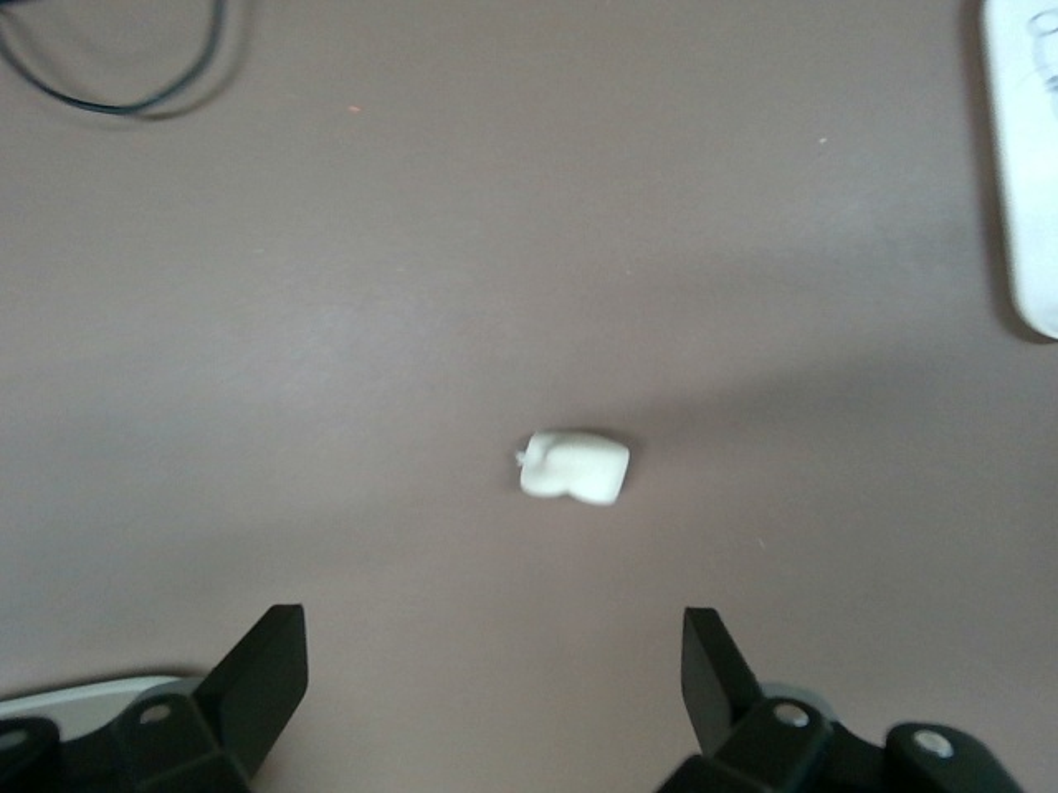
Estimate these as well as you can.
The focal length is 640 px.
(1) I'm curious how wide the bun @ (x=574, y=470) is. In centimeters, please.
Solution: Just about 4.0 cm.
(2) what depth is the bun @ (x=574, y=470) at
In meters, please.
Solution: Roughly 0.395 m from the viewpoint.
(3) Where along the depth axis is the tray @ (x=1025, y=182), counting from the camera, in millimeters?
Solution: I'd say 364 mm.
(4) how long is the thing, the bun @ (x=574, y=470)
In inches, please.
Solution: About 2.7 in, I think.
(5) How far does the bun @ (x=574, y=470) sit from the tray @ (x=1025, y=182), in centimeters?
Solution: 30.8 cm
